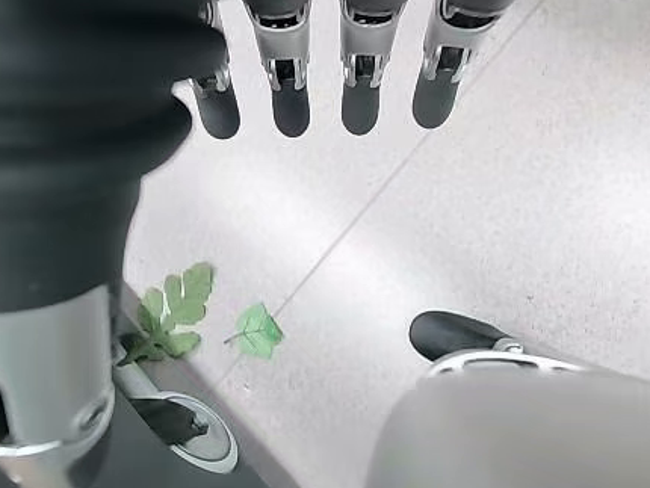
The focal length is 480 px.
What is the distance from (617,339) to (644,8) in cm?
39.7

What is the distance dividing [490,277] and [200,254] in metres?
0.411

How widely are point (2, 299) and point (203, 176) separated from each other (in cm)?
71.1

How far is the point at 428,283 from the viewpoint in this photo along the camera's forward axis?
24.27 inches

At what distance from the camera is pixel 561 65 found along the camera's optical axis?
0.616m

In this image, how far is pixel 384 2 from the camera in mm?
126

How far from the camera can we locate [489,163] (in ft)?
2.041

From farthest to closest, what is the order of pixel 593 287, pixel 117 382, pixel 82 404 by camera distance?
pixel 117 382 > pixel 593 287 > pixel 82 404

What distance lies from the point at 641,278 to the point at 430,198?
248mm

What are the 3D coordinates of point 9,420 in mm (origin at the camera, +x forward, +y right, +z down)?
(70, -48, 27)

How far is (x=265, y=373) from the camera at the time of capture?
0.656 metres

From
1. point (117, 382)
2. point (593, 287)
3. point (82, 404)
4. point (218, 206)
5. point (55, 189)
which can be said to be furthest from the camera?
point (218, 206)

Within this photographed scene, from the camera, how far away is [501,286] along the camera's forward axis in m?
0.592

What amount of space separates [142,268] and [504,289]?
0.528 metres

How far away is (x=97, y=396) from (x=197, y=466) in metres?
0.508

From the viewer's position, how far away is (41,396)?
70 mm

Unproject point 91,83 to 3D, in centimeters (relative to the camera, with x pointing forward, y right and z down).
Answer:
(4.9, -2.5, -1.7)

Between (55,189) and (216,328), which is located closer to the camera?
(55,189)

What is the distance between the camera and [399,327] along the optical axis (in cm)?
61.7

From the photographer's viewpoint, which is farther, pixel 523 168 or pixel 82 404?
pixel 523 168

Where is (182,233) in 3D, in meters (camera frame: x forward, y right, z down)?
(0.734, -0.224, -0.017)

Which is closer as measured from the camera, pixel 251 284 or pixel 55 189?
pixel 55 189

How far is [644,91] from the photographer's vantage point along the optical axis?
1.918 ft
